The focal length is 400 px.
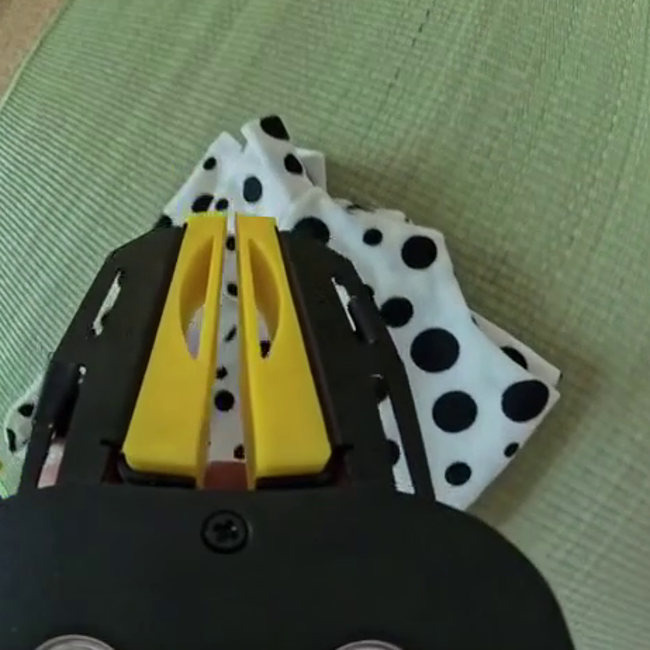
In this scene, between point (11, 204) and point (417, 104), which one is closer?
point (417, 104)

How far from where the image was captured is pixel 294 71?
269mm

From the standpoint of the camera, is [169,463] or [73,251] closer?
[169,463]

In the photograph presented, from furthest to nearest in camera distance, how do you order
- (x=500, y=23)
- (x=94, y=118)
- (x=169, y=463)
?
(x=94, y=118) > (x=500, y=23) > (x=169, y=463)

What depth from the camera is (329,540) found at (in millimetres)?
54

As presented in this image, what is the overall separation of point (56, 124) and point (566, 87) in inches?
19.05

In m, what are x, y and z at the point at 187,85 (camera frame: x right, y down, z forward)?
(-0.115, -0.209, 0.288)

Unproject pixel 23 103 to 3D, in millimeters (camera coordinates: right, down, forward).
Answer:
(-365, -260, 333)

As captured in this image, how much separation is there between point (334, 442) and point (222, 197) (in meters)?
0.224

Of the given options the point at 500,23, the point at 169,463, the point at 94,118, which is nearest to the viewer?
the point at 169,463

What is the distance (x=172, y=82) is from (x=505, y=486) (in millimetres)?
416

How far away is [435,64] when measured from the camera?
0.814 feet

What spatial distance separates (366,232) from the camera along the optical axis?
0.238m

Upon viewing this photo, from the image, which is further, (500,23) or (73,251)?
(73,251)

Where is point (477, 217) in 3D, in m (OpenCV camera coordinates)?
(0.103, -0.065, 0.250)

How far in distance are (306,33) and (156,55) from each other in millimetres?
154

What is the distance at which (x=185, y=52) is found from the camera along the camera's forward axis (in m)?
0.288

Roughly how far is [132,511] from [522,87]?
315mm

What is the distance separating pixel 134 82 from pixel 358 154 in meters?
0.238

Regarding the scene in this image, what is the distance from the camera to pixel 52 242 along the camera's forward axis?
0.319 m

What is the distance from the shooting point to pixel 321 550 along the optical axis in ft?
0.174

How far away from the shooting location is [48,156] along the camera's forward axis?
1.057 feet

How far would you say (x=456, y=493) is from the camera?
242 millimetres
